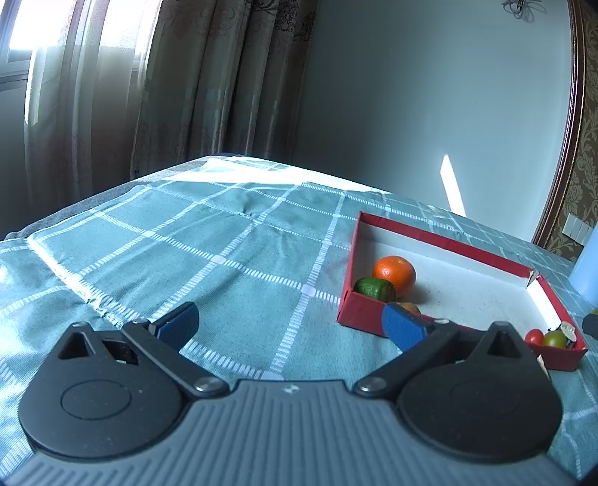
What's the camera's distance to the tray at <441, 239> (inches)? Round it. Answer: 14 in
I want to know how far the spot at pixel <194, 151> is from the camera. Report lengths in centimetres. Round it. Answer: 84 cm
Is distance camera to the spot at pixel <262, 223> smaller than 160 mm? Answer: no
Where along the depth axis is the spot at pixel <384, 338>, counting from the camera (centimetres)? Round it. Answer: 21 cm
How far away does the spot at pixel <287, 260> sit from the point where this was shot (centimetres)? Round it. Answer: 29 cm
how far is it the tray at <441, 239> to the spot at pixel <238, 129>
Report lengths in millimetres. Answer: 846 mm
